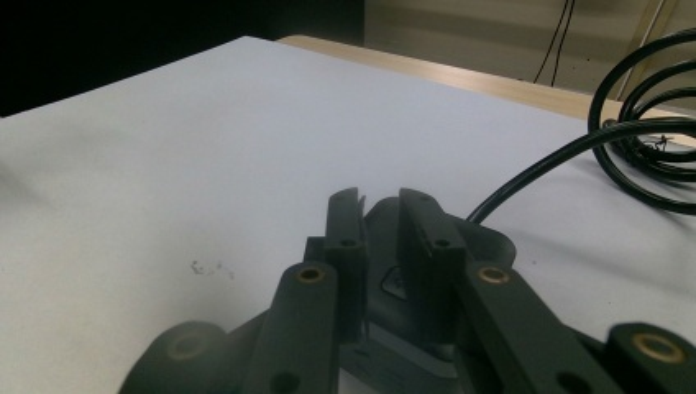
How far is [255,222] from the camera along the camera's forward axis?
9.30 inches

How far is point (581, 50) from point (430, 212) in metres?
1.37

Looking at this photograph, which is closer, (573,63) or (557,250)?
(557,250)

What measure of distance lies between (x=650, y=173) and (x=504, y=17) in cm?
123.6

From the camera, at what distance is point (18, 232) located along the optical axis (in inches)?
9.69

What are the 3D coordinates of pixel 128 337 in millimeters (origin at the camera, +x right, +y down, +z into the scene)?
(-110, 71, 179)

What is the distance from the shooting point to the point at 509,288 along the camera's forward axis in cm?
6.8

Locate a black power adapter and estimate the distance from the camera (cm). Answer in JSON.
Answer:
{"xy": [483, 238], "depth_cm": 13.6}

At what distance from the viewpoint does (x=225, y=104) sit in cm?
37.9

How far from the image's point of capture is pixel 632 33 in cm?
104.9

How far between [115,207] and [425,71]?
365 millimetres

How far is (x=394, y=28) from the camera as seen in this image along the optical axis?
1.56 meters

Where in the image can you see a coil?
(649, 138)

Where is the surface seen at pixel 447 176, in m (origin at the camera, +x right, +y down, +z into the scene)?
(0.072, -0.015, 0.258)

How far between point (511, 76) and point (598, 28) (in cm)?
29.5

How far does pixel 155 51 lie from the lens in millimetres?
681

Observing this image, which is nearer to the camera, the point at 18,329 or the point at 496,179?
the point at 18,329

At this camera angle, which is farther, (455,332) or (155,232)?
(155,232)

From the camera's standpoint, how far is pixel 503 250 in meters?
0.13
